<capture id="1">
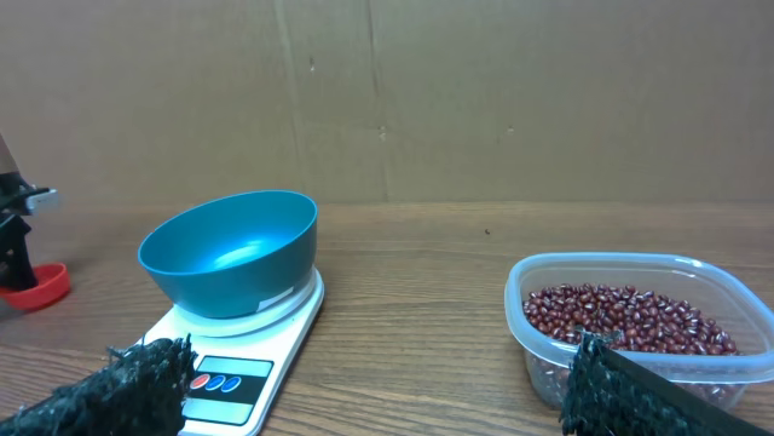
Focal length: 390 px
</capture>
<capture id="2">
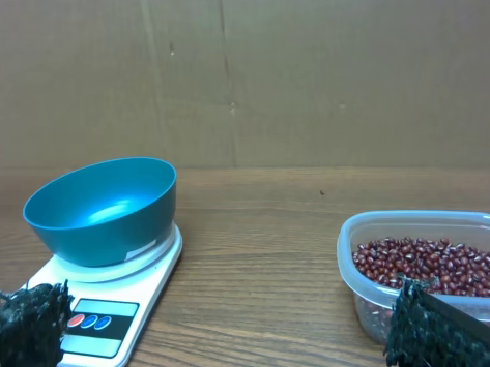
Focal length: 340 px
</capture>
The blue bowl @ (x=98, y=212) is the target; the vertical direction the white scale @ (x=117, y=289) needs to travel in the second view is up.
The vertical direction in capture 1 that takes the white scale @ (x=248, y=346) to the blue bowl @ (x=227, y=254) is up.
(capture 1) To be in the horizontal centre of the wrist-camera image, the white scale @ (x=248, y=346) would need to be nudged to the right.
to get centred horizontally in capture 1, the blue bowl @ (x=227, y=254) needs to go right.
